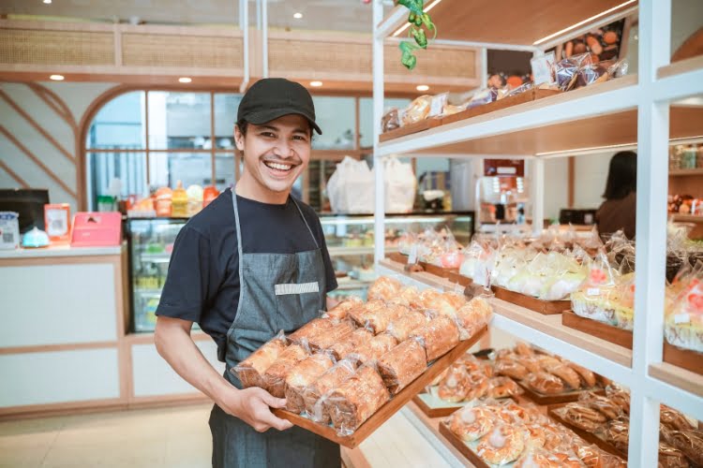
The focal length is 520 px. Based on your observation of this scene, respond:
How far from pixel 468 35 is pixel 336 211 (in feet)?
8.15

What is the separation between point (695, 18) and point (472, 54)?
10.3 ft

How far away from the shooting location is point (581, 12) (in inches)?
68.9

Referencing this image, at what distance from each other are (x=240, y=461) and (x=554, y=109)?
126cm

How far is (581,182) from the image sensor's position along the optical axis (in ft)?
28.0

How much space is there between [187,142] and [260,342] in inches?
265

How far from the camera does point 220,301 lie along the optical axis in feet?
5.06

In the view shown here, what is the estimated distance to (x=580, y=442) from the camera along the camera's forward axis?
1550mm

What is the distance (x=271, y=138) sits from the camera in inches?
57.6

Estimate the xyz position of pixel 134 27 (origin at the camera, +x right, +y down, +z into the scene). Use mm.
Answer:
(-1629, -1552, 3895)

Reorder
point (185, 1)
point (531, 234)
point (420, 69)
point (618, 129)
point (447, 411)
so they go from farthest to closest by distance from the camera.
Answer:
point (185, 1)
point (420, 69)
point (531, 234)
point (447, 411)
point (618, 129)

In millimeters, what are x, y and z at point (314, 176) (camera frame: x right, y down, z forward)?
(-528, -822, 7398)

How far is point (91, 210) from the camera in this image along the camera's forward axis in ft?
24.5

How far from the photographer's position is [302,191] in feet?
24.2

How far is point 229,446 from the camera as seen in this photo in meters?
1.53

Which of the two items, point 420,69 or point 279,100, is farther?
point 420,69

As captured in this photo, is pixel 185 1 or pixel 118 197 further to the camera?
pixel 185 1

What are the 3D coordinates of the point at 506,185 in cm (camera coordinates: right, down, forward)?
(113, -35, 379)

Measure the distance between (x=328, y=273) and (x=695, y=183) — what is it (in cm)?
494

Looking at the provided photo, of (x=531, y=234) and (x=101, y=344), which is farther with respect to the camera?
(x=101, y=344)

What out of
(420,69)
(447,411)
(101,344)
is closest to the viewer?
(447,411)

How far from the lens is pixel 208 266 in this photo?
1478 mm

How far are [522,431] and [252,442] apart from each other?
81 centimetres
